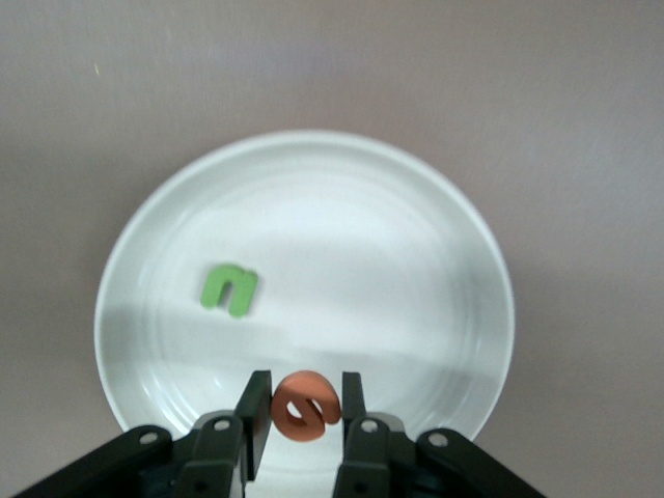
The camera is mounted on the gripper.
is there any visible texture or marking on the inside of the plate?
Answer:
it has faint circular rings and some soft, shiny reflections.
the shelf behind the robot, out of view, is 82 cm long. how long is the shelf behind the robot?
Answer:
the shelf is 82 cm long.
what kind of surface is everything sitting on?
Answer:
it's a plain, greyish-brown surface with a slight sheen.
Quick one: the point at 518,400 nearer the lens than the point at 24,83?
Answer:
no
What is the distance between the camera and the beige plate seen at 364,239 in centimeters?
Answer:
20.1
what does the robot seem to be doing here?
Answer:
it seems to be picking up or placing small letter-shaped pieces at a plate.
